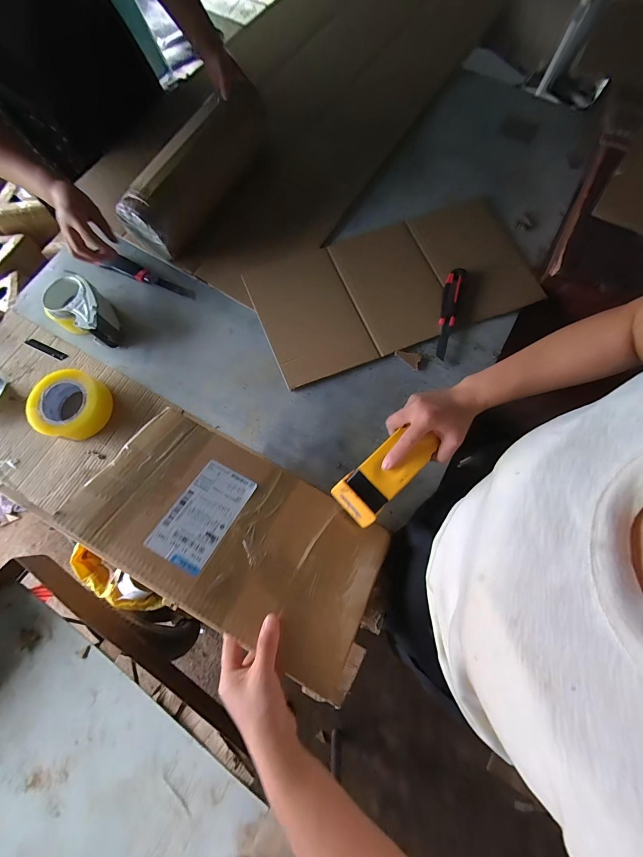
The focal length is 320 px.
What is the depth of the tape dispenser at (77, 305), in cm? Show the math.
Edge pixels: (46, 288), (121, 343)
Real size parallel to the image plane: about 18.3 cm
Apparent size = sqrt((121 - 46)^2 + (343 - 288)^2) = 93 px
Distance = focal length * real size / apparent size = 320 * 18.3 / 93 = 63.0 cm
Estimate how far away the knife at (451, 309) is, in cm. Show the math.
Edge pixels: (458, 268), (437, 357)
Real size parallel to the image plane: about 19.1 cm
Apparent size = sqrt((458 - 437)^2 + (357 - 268)^2) = 91 px
Distance = focal length * real size / apparent size = 320 * 19.1 / 91 = 67.2 cm
